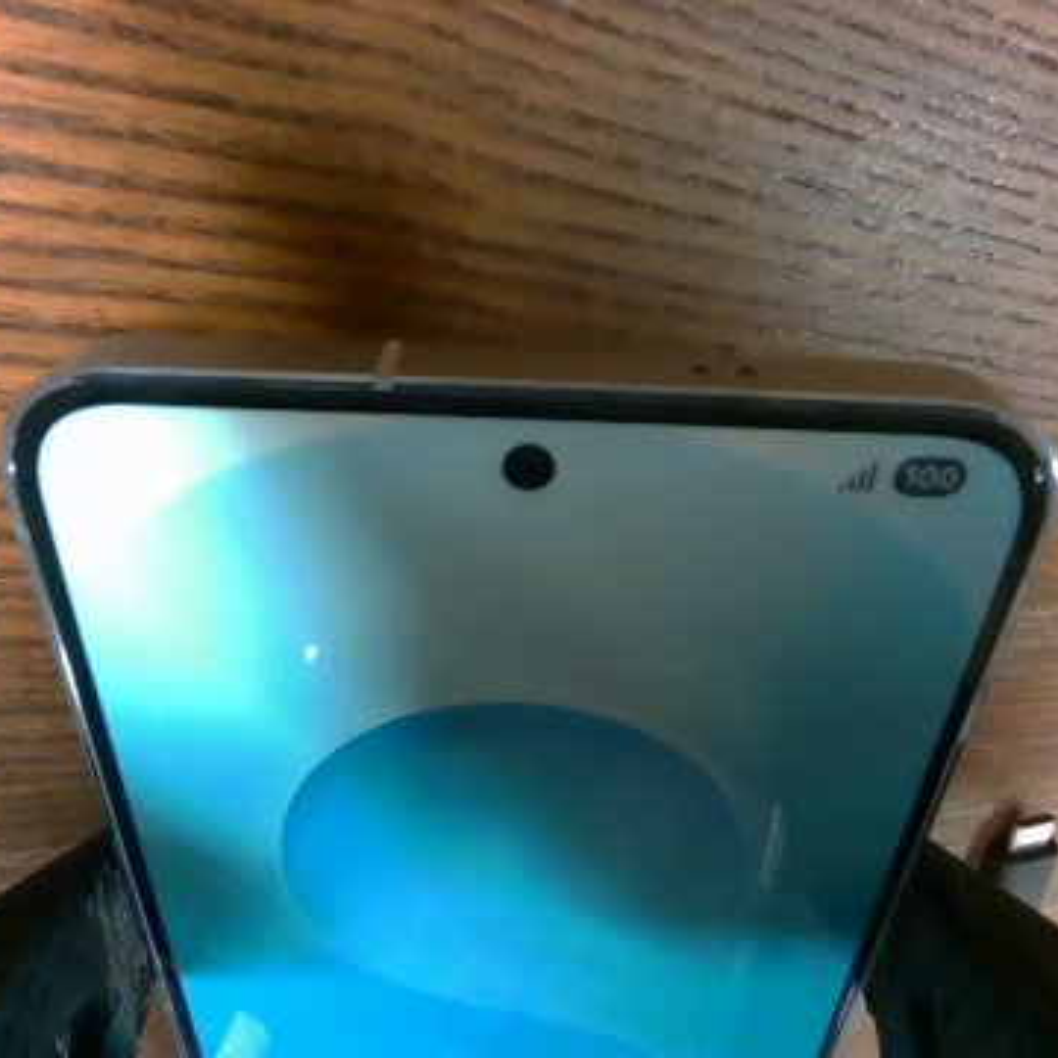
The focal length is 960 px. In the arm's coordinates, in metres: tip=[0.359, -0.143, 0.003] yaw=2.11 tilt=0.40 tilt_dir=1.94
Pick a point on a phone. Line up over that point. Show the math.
Phone: pixel (759, 706)
Spot straight below the gripper: (515, 870)
Error right in the picture ≈ 0.012 m
Error up in the picture ≈ 0.031 m
Picture right, in the arm's axes = (cos(yaw), sin(yaw)) = (cos(2.11), sin(2.11)) = (-0.513, 0.858)
Picture up, in the arm's axes = (-sin(yaw), cos(yaw)) = (-0.858, -0.513)
Move = error right · picture right + error up · picture up = 0.012 · (-0.513, 0.858) + 0.031 · (-0.858, -0.513) = (-0.033, -0.006) m
New position = tip + move = (0.359, -0.143) + (-0.033, -0.006) = (0.326, -0.149) m
Distance to move = √((-0.033)² + (-0.006)²) = 0.034 m
Already lined up (within 0.02 m)? 0.034 ≥ 0.02, so no
